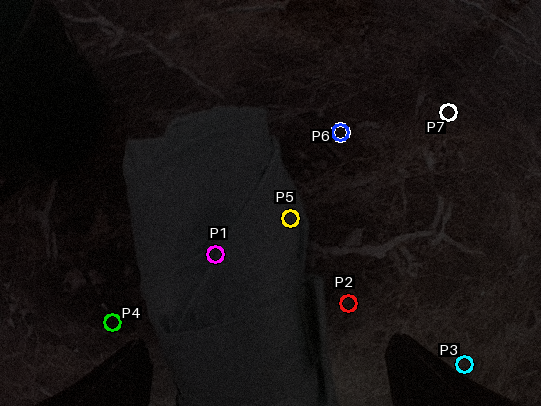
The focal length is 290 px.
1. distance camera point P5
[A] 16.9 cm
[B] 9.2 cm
B
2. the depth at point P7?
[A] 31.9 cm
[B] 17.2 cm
B
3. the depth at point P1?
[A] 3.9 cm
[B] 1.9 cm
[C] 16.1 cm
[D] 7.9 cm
D
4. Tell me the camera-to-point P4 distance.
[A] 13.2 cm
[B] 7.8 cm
A
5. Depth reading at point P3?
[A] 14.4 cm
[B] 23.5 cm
A
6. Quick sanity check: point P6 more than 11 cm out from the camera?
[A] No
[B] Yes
B
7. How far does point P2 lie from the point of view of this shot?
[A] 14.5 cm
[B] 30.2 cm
A
